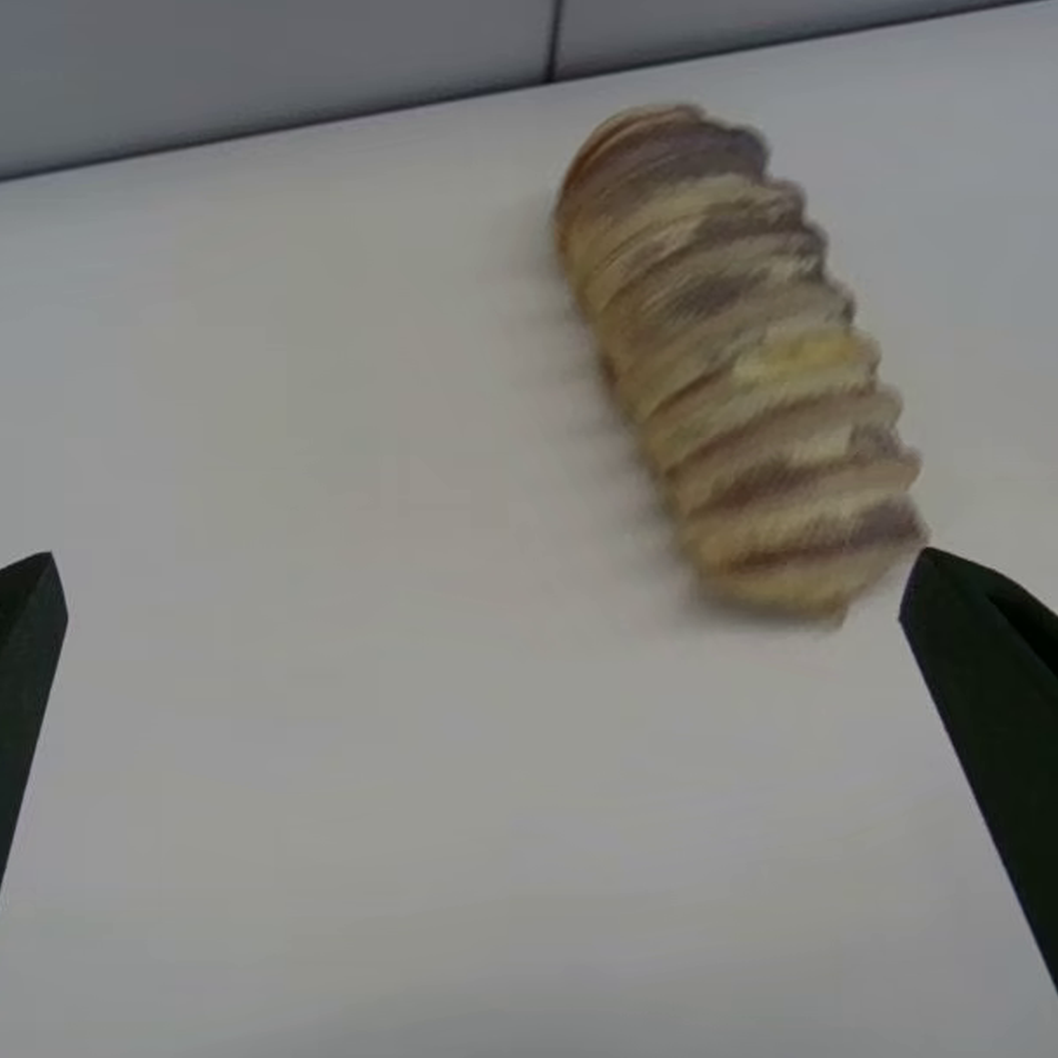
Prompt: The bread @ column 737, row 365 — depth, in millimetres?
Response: The bread @ column 737, row 365 sits about 285 millimetres away.

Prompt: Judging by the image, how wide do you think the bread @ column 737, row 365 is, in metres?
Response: It's about 0.067 metres across.

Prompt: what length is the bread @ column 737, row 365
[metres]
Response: About 0.151 metres, I think.

